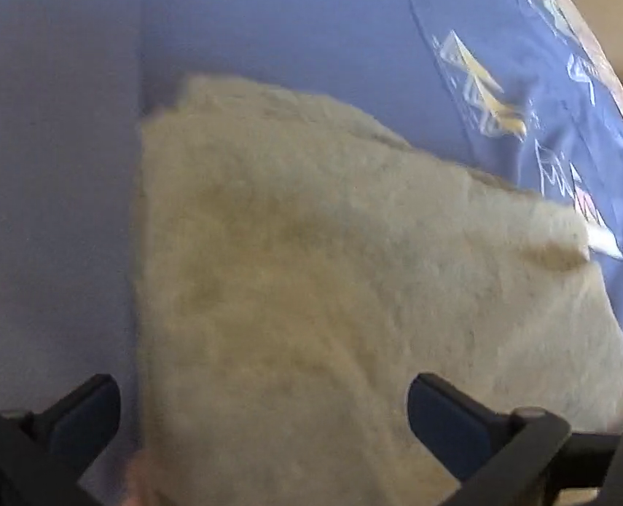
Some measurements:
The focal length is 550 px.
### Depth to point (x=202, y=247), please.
206 millimeters.

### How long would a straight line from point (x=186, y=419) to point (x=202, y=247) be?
67 millimeters.

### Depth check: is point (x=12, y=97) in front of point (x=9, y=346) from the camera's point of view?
No.

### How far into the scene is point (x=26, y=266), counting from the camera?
169 millimeters.

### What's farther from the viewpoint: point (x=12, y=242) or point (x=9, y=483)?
Point (x=12, y=242).

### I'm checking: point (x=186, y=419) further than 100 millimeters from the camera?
Yes.

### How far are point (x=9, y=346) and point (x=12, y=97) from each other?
107 millimeters.

